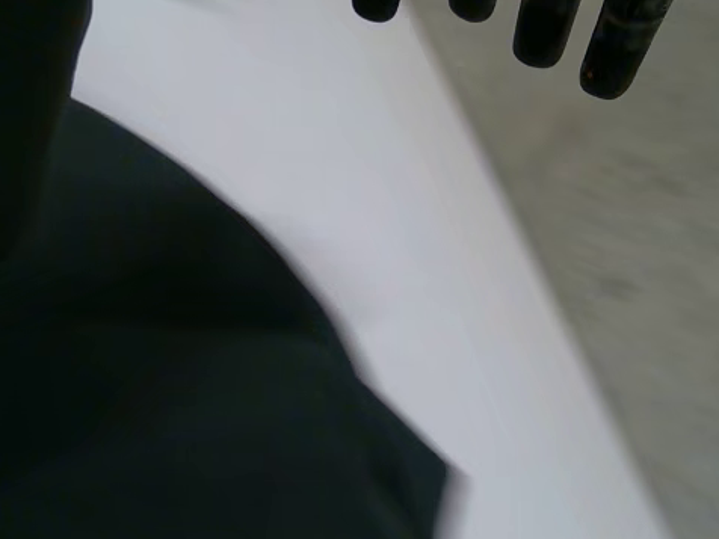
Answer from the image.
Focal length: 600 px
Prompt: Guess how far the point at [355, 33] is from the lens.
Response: 0.588 metres.

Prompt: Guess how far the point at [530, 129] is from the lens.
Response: 0.694 metres.

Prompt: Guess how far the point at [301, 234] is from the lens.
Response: 0.383 metres.

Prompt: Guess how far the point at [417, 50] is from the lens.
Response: 0.725 metres.

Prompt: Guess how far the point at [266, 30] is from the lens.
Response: 0.458 metres.

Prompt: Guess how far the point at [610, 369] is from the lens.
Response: 0.667 metres.

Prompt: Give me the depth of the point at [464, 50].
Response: 0.733 metres.

